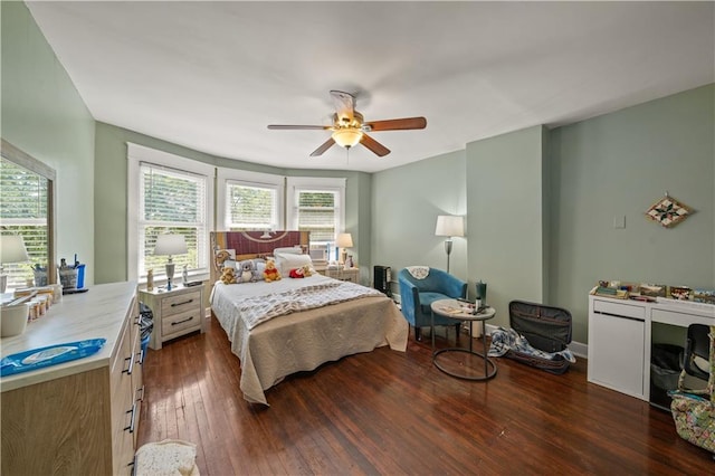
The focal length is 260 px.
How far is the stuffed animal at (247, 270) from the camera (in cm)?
385.9
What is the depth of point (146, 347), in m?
2.336
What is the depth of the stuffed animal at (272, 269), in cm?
392.4
